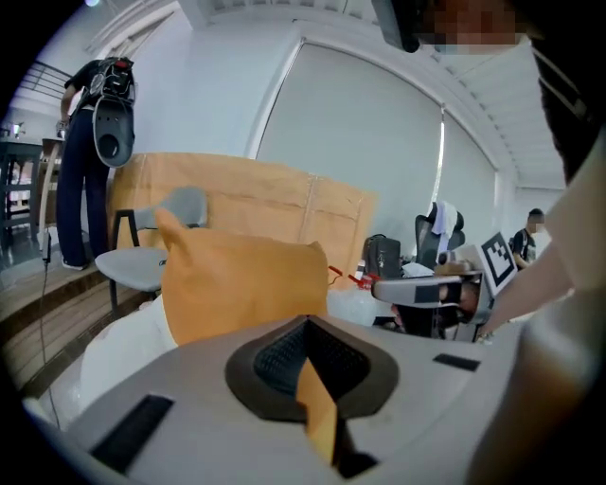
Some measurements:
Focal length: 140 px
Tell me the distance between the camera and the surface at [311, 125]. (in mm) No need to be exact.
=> The surface at [311, 125] sits about 909 millimetres away.
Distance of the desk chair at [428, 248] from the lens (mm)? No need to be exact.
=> 871 millimetres or so.
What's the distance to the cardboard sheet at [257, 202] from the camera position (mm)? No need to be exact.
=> I'd say 761 millimetres.
